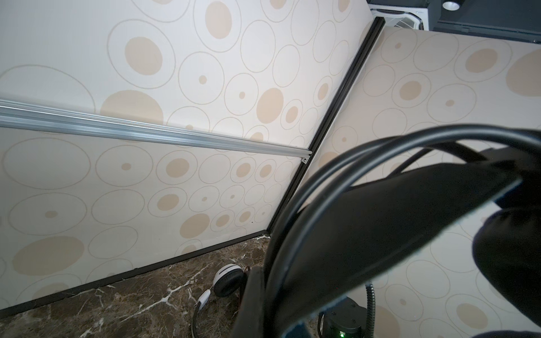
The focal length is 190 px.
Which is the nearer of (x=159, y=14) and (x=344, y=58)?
(x=159, y=14)

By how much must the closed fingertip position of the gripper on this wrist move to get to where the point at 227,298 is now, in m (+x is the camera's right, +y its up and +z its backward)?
(-0.128, -0.336, -0.510)

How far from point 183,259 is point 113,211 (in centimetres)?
29.4

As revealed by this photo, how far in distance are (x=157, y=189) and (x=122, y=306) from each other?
28.6cm

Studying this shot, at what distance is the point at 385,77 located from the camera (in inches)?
26.37

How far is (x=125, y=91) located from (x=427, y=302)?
0.943 metres

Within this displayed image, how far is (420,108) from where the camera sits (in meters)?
0.600

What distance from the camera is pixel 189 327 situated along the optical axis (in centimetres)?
50.0

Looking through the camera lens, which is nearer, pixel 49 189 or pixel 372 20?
pixel 49 189

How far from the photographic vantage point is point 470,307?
51.7 cm

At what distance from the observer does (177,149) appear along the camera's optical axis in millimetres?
477

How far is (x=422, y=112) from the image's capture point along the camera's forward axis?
597mm

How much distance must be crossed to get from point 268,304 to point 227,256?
28.93 inches

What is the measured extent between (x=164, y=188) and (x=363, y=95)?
74.2 cm

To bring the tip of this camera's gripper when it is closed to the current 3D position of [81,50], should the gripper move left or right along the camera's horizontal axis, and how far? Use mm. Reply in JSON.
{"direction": "left", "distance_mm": 289}

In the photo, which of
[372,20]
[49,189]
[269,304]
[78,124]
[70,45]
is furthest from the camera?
[372,20]

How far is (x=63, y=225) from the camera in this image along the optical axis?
0.408 m

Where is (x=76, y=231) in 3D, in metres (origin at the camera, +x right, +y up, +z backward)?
(-0.437, -0.133, -0.430)

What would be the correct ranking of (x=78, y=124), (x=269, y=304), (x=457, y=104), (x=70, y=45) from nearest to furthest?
(x=269, y=304), (x=70, y=45), (x=78, y=124), (x=457, y=104)

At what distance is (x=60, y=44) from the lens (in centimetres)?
27.8

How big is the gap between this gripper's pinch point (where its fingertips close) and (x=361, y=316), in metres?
0.285

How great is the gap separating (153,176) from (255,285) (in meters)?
0.489

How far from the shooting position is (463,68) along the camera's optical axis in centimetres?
53.3

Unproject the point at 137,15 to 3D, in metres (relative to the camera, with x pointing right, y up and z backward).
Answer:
(-0.214, 0.235, -0.309)

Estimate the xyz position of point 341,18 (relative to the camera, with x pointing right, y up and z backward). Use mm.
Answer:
(221, 426, -572)

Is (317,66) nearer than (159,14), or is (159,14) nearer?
(159,14)

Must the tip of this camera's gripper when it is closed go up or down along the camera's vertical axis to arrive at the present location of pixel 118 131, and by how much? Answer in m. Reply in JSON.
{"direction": "up", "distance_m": 0.116}
